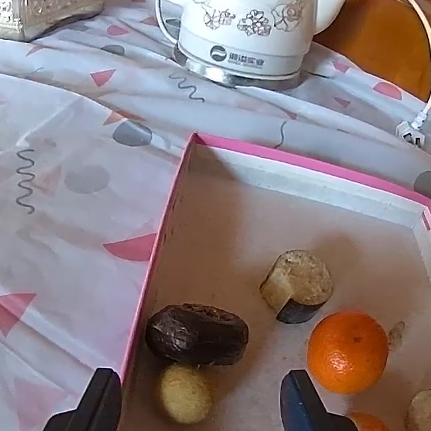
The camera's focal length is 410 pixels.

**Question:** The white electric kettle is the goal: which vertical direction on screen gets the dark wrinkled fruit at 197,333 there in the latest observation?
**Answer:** up

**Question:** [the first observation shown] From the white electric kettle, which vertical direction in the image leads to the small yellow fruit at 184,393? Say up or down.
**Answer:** down

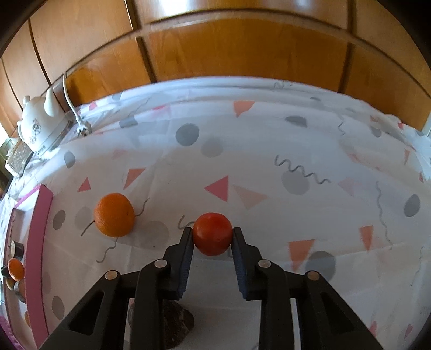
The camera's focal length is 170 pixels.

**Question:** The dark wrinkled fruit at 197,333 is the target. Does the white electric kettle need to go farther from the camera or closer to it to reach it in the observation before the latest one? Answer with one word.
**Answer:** closer

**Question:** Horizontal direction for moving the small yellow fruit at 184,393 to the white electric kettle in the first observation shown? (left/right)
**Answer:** right

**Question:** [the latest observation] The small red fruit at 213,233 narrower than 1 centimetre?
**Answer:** No.

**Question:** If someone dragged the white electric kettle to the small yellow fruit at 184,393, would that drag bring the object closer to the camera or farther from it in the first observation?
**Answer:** closer

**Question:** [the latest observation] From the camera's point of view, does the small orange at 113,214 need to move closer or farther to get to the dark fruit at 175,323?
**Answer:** closer

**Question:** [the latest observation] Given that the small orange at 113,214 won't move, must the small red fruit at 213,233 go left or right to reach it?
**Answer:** left

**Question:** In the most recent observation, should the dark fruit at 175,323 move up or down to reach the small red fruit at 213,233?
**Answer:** up

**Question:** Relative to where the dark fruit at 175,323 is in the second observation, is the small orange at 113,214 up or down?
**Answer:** up

